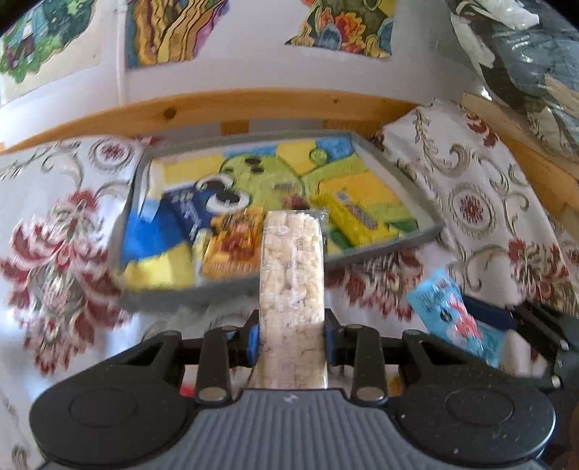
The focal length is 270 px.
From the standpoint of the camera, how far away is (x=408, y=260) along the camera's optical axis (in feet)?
0.95

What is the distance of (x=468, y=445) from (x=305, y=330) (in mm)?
97

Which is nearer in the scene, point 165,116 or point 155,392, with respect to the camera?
point 155,392

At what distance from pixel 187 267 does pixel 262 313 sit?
15.4 cm

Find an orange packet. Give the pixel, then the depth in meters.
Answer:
[233,250], 0.263 meters

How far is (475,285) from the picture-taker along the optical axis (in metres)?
0.29

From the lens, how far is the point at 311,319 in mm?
130

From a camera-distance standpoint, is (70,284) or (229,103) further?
(229,103)

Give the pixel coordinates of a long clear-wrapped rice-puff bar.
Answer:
(291, 275)

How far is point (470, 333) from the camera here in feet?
0.50

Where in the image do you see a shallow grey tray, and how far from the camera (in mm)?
(362,255), 263 mm

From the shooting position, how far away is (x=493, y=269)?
27.0 centimetres

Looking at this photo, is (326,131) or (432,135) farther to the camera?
(326,131)

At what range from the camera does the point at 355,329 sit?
0.336ft

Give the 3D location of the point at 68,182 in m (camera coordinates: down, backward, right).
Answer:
(-0.081, -0.225, -0.262)

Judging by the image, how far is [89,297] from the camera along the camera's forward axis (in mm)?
201

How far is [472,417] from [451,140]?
1.417 feet

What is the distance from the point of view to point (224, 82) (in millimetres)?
407

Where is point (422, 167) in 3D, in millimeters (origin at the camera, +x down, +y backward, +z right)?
(-127, -359, 198)

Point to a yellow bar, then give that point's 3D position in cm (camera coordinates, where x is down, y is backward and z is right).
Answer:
(353, 215), at (-4.2, -31.1, 7.3)

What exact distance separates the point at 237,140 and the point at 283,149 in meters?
0.07
